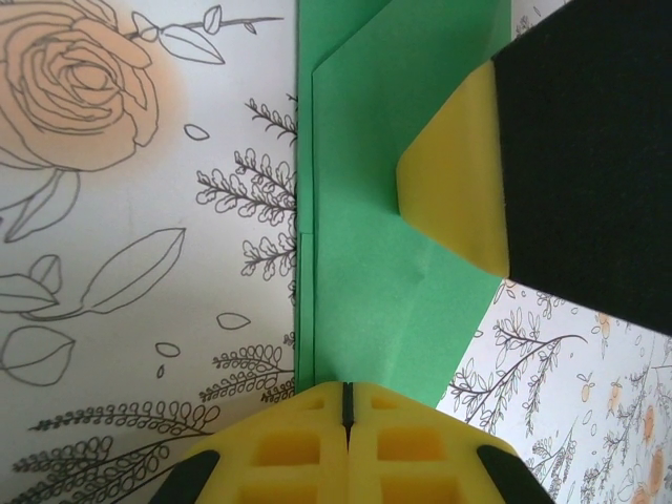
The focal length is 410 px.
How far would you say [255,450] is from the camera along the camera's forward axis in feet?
0.222

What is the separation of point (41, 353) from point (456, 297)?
102 millimetres

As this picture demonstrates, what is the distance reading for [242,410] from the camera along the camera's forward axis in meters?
0.083

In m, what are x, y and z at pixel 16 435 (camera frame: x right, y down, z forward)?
(-0.048, 0.027, 0.060)

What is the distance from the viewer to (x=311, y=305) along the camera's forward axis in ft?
0.303

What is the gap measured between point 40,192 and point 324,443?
5.9cm

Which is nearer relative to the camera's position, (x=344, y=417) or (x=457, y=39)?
(x=344, y=417)

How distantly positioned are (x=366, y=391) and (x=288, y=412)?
0.017 metres

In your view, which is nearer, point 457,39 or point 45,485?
point 45,485

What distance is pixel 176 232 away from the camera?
0.075 meters

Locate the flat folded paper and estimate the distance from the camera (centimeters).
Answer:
(389, 285), 10.5 centimeters

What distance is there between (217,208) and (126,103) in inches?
0.93

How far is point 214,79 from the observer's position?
0.259 feet

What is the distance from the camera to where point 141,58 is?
0.232 feet

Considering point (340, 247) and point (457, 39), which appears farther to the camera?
point (457, 39)

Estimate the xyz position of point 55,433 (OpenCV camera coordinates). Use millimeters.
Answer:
(-44, 28, 63)

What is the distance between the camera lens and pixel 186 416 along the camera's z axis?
0.249 feet

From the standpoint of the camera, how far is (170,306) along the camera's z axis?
7.4 centimetres
